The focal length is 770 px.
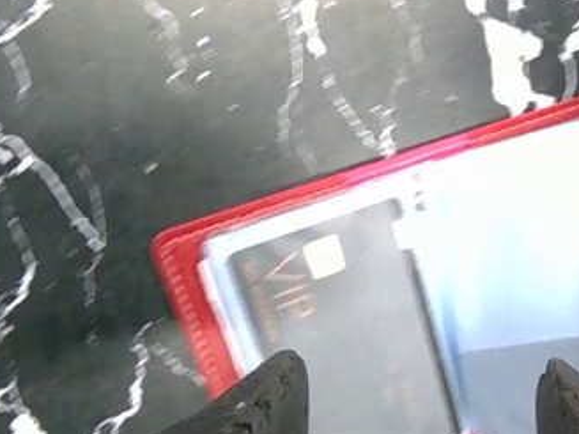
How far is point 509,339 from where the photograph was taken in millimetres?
244

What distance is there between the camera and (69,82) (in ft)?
0.720

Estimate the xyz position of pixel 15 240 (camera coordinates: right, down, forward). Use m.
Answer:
(-0.073, 0.007, 0.224)

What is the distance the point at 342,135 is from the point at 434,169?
3.0 centimetres

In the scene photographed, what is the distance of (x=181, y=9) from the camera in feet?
0.725

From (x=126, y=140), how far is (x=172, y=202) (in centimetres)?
2.1

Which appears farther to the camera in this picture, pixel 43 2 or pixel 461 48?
pixel 461 48

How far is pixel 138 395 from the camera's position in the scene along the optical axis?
23.8cm

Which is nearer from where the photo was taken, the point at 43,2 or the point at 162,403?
the point at 43,2

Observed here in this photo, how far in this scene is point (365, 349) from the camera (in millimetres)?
234

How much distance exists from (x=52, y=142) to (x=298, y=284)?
76 mm

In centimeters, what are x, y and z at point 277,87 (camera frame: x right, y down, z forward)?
(-0.2, -3.7, 22.9)

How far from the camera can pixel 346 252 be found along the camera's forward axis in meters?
0.228

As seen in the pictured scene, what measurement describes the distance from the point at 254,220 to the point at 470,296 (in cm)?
7.3

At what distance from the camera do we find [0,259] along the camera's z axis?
8.84 inches

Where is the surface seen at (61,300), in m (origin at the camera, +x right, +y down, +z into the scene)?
(-0.063, 0.024, 0.229)

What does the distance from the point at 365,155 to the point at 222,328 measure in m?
0.068

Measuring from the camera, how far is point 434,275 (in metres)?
0.235

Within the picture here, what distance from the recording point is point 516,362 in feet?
0.805

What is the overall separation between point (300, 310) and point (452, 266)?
5.0 cm
